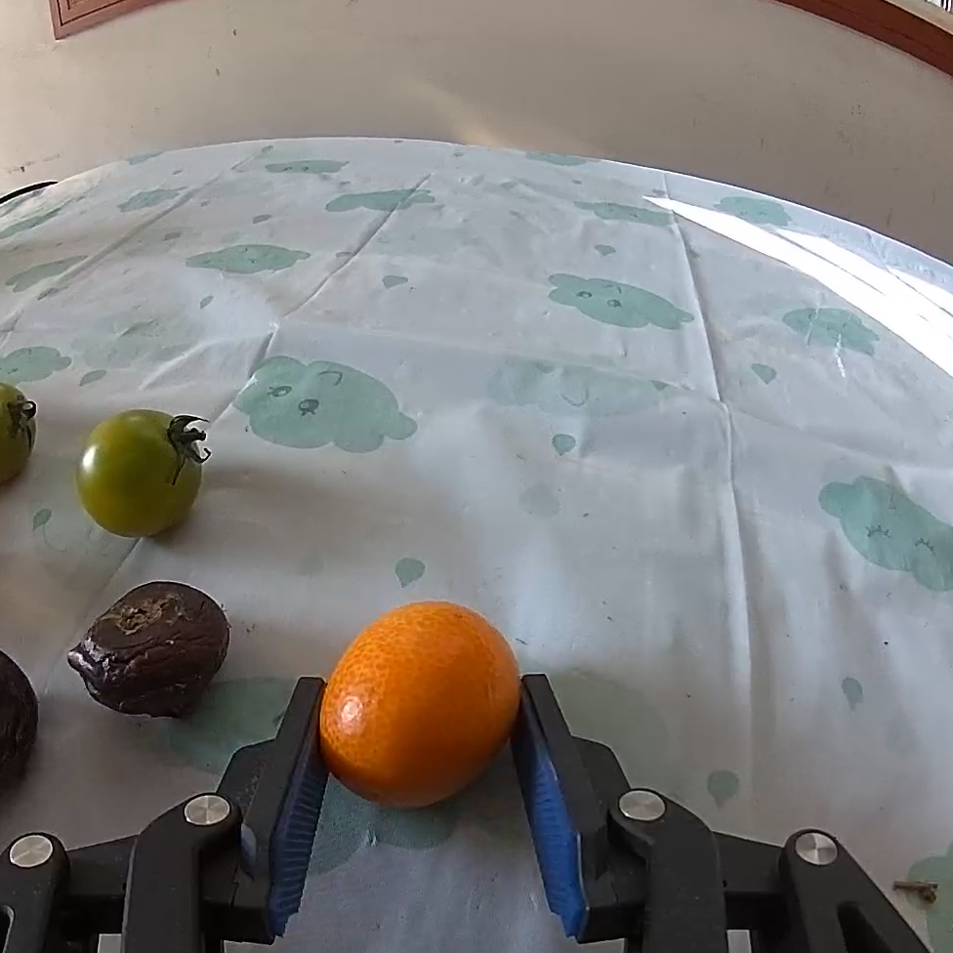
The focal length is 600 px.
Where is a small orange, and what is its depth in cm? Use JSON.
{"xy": [422, 704], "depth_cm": 9.5}
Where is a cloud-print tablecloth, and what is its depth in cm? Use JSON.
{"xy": [718, 426], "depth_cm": 18.7}
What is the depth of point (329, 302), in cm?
24.3
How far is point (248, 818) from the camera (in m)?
0.07
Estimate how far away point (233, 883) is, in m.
0.07
